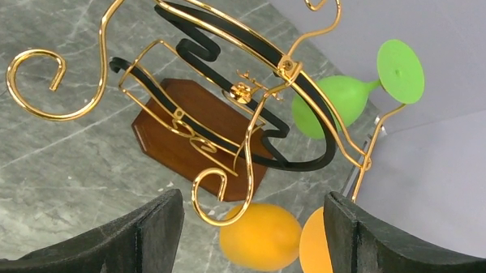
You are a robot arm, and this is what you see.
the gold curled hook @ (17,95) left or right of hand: left
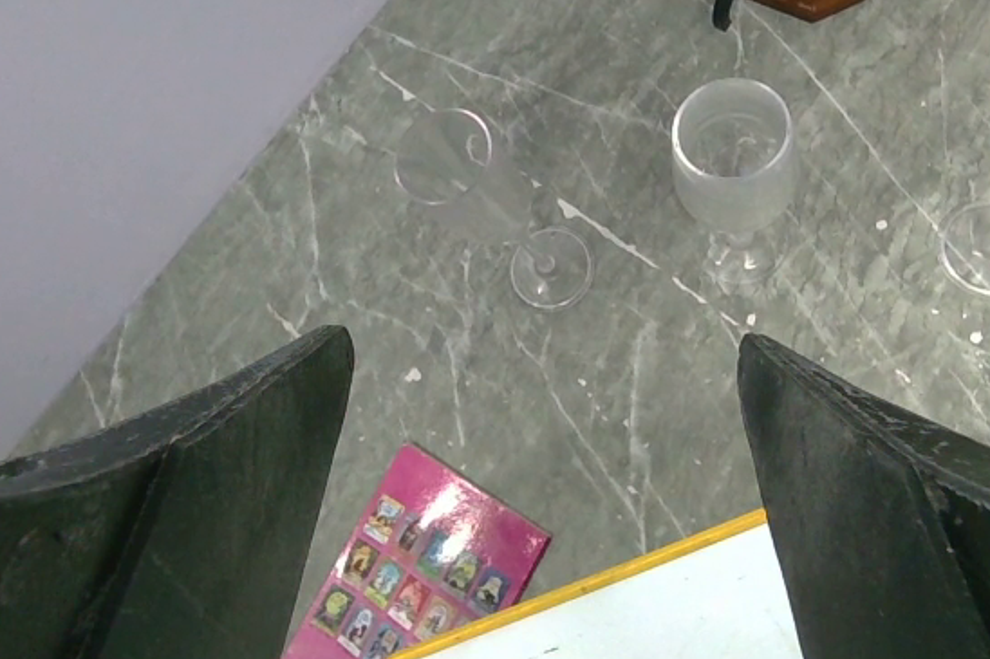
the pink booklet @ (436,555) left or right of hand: left
